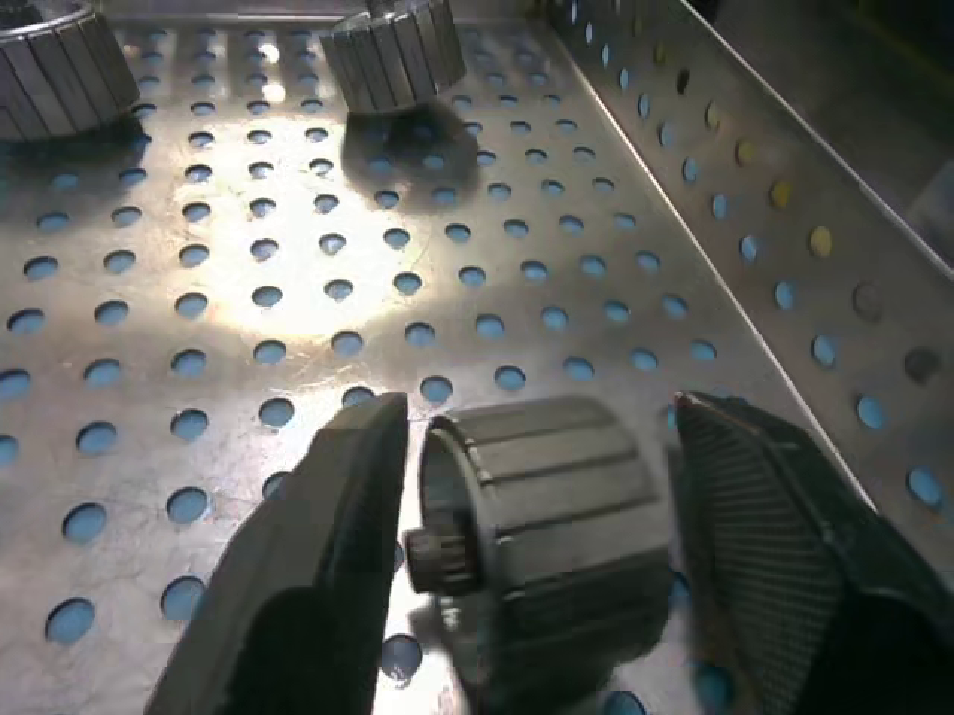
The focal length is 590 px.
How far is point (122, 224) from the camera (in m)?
0.147
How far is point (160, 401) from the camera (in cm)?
11.8
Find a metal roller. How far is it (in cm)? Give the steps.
Pixel: (392, 55)
Endpoints: (333, 68), (456, 38)
Apparent span = √((456 − 333)² + (68 − 38)²) = 127 px
True span ≈ 3.9 cm
Depth = focal length × true span ÷ apparent span = 590 × 3.9 ÷ 127 = 18.1 cm
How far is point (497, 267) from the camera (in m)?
0.149
